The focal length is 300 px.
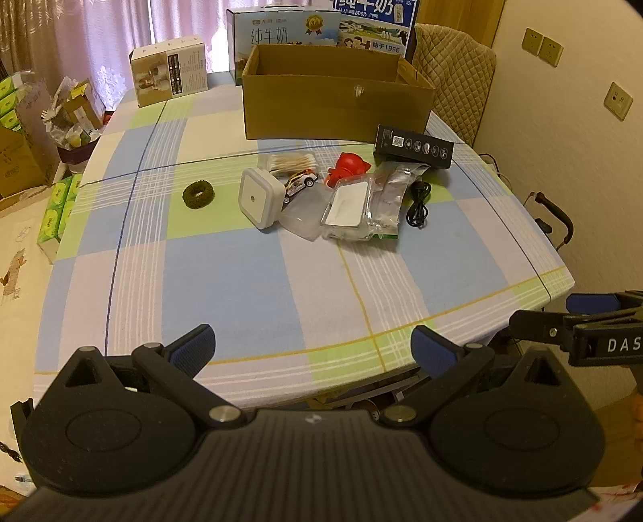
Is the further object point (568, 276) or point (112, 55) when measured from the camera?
point (112, 55)

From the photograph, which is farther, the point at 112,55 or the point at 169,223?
the point at 112,55

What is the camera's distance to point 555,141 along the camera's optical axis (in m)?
0.680

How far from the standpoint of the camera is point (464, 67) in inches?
31.45

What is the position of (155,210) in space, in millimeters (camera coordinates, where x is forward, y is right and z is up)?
(384, -226, 64)

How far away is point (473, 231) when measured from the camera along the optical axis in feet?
1.323

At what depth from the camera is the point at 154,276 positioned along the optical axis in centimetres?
31.8

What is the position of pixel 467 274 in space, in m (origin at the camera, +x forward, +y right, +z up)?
(0.354, 0.200, -0.024)

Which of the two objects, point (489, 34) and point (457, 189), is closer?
point (457, 189)

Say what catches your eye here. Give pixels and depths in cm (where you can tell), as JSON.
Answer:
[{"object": "green fuzzy ring", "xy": [198, 194]}, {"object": "open cardboard box", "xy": [338, 109], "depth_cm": 46.1}]

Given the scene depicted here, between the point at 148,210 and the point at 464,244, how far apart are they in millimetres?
453

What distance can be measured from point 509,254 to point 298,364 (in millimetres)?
343

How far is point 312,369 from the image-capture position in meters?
0.272

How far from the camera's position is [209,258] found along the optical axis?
1.119 ft

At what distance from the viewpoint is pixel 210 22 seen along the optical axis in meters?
1.125

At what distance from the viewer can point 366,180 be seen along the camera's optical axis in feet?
1.102

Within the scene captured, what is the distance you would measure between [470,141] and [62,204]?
145.3cm

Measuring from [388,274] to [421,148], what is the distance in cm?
21.6
